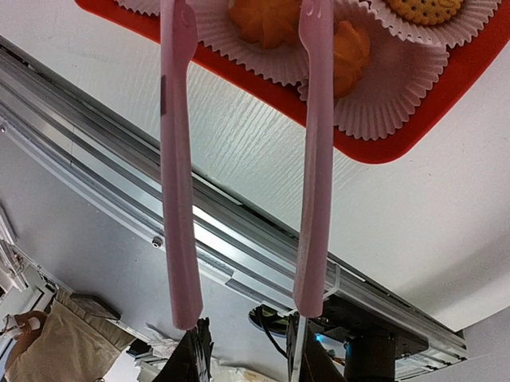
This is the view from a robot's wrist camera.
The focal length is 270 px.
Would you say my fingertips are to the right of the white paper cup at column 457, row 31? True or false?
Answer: False.
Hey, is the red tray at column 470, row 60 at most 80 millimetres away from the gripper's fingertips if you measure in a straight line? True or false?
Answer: False.
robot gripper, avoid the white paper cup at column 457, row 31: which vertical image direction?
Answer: down
